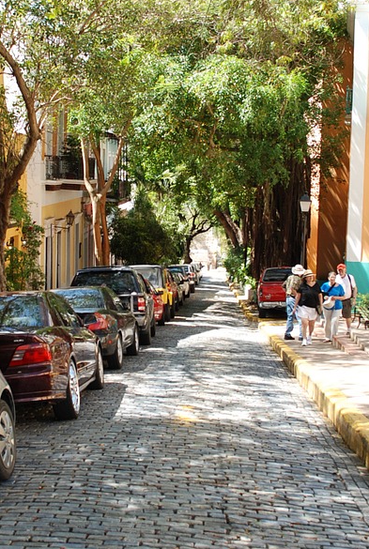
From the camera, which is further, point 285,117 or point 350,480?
point 285,117

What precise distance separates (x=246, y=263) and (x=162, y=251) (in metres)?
4.85

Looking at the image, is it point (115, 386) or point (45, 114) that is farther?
point (45, 114)

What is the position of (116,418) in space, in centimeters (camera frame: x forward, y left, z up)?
(1075, 73, -155)

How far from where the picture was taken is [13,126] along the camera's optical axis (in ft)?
60.4

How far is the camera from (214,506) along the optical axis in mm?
7060

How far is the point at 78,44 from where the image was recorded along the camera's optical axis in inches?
680

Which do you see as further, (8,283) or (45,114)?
(8,283)

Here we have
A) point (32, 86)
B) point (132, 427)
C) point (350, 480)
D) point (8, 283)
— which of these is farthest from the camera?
point (8, 283)

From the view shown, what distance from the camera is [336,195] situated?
35694 mm

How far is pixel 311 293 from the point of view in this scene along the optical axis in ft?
64.8

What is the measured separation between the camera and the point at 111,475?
7838mm

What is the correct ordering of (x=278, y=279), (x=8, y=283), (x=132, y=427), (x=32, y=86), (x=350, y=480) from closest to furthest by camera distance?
(x=350, y=480) < (x=132, y=427) < (x=32, y=86) < (x=8, y=283) < (x=278, y=279)

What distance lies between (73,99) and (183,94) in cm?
658

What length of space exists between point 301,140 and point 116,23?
1015 centimetres

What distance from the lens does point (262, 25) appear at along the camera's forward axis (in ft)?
67.9

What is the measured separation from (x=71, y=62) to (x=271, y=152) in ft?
33.0

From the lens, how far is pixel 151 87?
2546cm

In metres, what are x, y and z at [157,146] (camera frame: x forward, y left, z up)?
(27.09, 0.75, 3.50)

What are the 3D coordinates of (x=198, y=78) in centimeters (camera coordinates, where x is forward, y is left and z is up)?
(2546, -36, 504)

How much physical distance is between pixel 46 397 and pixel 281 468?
104 inches

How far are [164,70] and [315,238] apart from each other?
588 inches

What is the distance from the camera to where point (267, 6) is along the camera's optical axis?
16.9m
